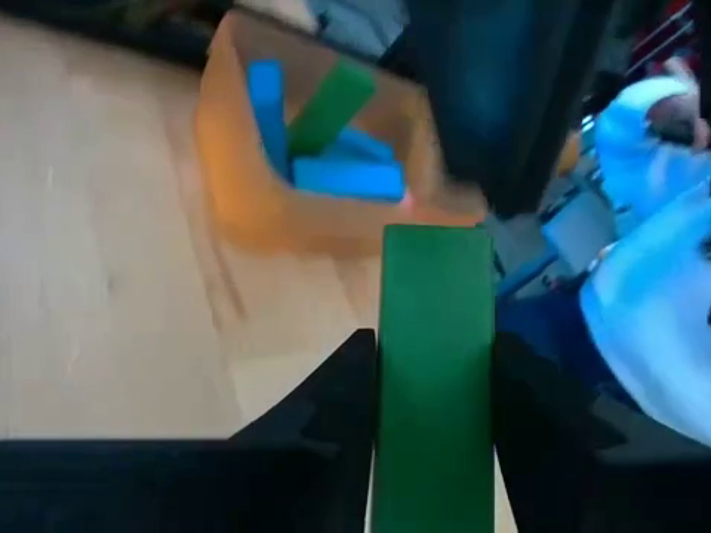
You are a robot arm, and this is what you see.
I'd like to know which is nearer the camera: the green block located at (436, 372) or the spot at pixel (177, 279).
the green block located at (436, 372)
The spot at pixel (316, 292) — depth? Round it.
around 30 centimeters
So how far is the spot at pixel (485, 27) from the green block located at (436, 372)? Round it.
around 6 centimeters
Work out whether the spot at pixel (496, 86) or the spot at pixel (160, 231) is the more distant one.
the spot at pixel (160, 231)
